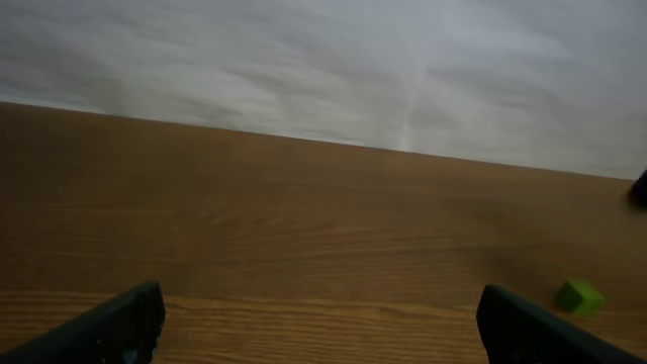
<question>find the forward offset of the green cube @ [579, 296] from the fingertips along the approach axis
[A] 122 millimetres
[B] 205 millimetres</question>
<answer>B</answer>
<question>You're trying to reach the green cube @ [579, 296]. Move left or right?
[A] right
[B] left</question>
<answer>A</answer>
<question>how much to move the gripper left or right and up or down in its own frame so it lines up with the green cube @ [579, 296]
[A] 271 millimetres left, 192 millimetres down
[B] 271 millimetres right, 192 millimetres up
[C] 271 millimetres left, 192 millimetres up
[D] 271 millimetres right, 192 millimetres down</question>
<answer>D</answer>
